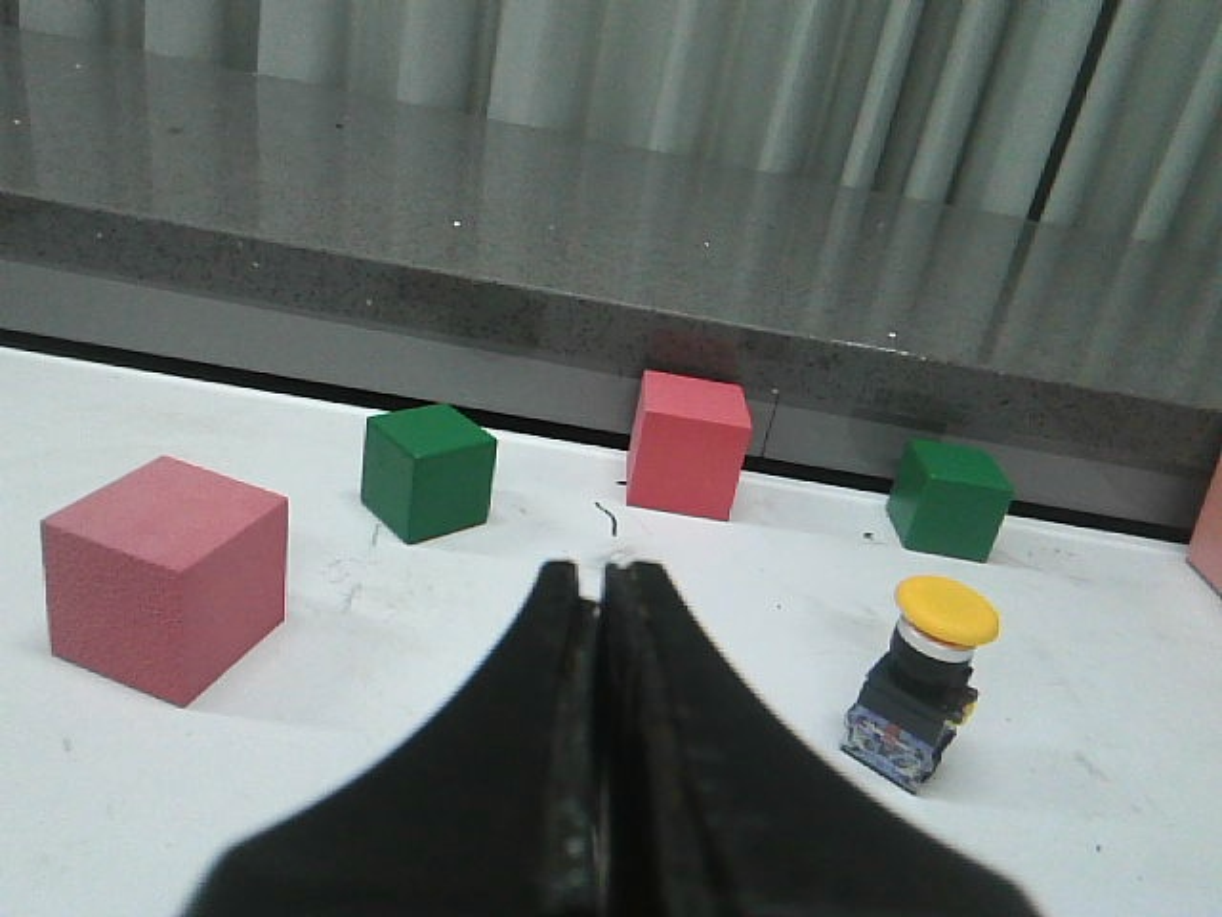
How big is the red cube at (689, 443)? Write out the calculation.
True size ≈ 7.8 cm
Opposite edges: (678, 512), (700, 380)
Size in pixels = sqrt((700 - 678)^2 + (512 - 380)^2) = 134 px
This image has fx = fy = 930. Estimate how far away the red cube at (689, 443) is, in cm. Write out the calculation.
Distance = focal length * true size / size in pixels = 930 * 7.8 / 134 = 54.1 cm
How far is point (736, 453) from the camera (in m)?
0.51
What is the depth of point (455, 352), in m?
0.57
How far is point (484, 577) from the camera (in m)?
0.44
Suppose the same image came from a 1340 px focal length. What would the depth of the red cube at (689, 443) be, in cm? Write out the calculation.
Distance = focal length * true size / size in pixels = 1340 * 7.8 / 134 = 78.0 cm
